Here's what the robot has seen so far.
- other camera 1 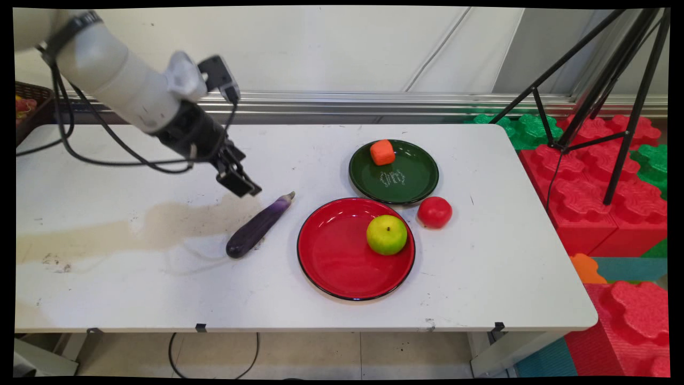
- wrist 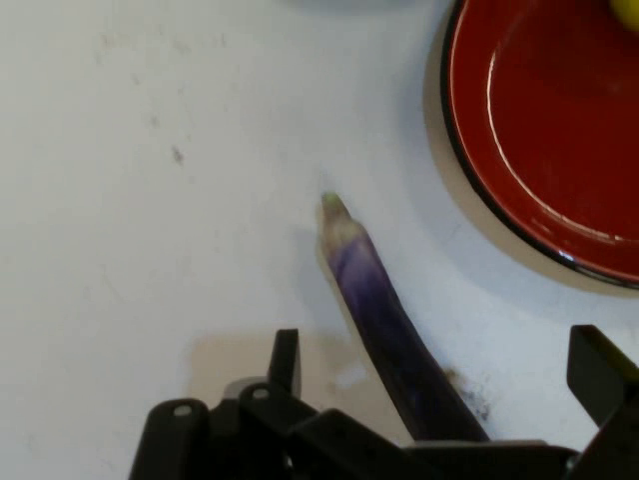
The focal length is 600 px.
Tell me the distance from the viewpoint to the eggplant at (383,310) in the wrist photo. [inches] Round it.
13 inches

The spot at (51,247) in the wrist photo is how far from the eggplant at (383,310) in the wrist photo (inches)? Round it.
9 inches

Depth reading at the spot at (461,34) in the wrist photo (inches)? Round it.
14 inches

